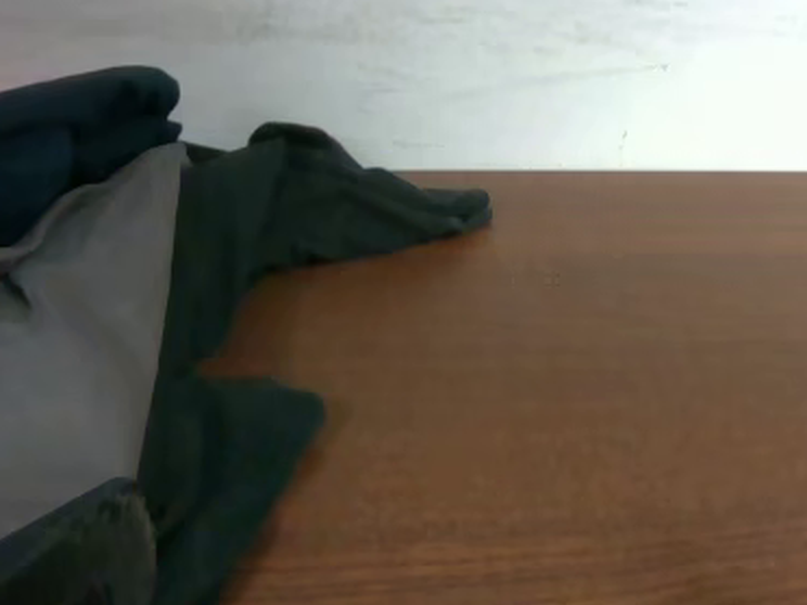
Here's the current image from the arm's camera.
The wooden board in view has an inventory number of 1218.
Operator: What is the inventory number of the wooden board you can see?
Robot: It is 1218.
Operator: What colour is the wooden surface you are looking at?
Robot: The wooden surface is brown.
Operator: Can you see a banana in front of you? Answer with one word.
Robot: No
Operator: Is the spot at (1,393) positioned to the left or right of the gripper in this frame?
Robot: left
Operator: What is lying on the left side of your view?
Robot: There is a pile of cloth on the left.
Operator: Measure the sideways offset of the black garment at (326,198) from the jaws. I need it in centimeters.
Robot: 11.3 cm left
